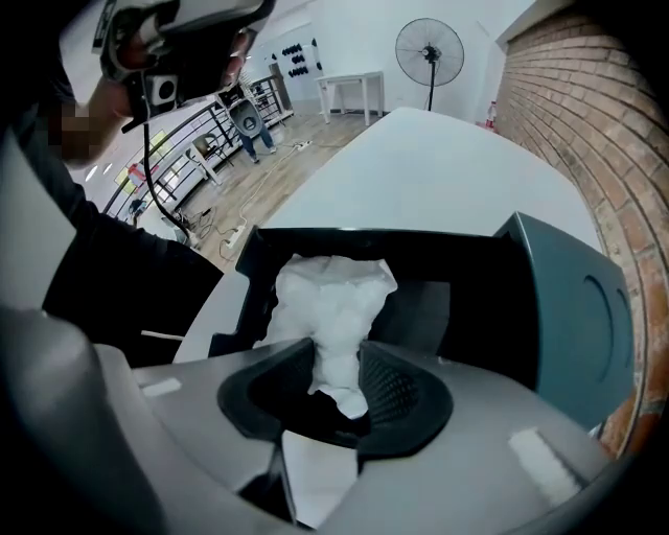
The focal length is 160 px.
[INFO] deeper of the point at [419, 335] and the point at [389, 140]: The point at [389, 140]
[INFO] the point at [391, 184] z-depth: 185 millimeters
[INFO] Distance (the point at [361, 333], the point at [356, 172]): 207 millimeters
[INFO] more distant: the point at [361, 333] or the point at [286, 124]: The point at [286, 124]
